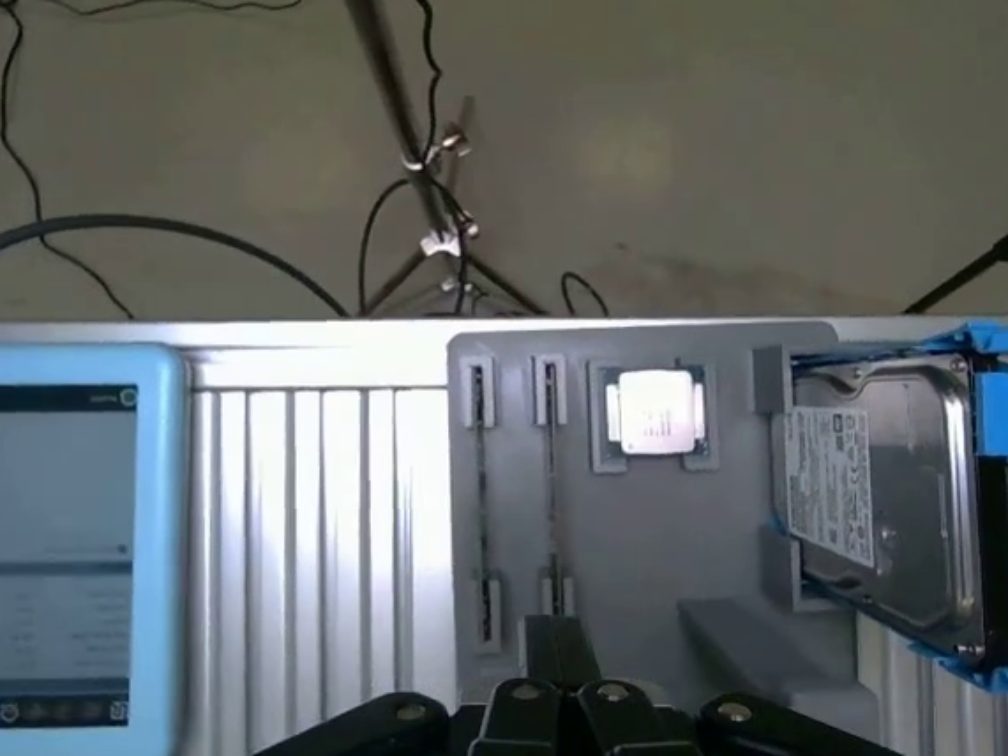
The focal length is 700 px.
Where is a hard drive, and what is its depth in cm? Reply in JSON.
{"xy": [897, 500], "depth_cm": 24.9}
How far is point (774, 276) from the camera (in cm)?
123.0
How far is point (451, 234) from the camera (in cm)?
83.8
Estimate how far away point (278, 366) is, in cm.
37.1
